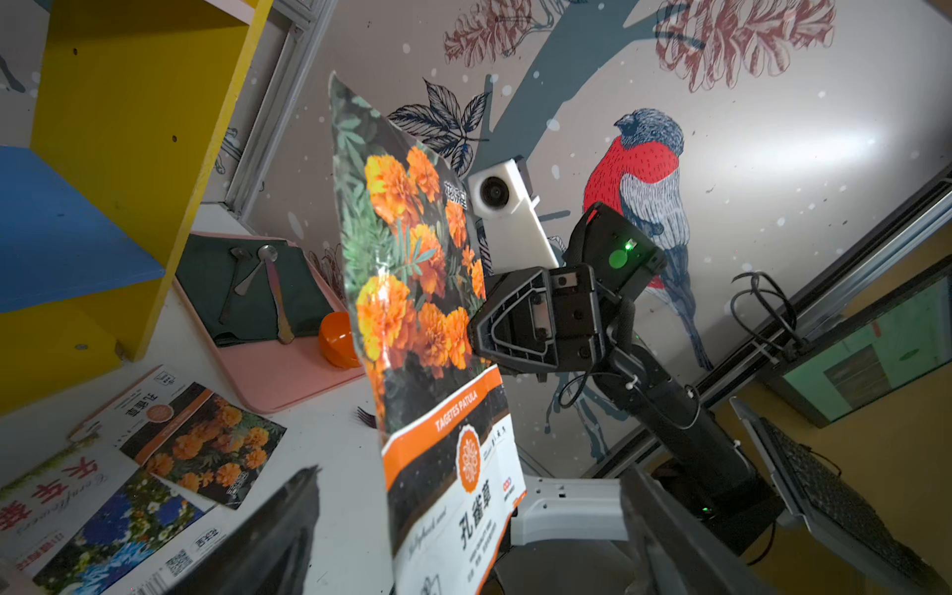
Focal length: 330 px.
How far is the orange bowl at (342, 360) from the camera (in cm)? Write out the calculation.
Real size ~ 9.8 cm
Edges: (330, 313), (342, 368)
Size in pixels = sqrt((342 - 330)**2 + (368 - 313)**2) = 56 px
Distance = focal length * real size / size in pixels = 330 * 9.8 / 56 = 57.8 cm
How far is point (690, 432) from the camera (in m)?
0.322
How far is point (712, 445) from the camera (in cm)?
32.9
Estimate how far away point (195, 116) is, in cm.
30.8
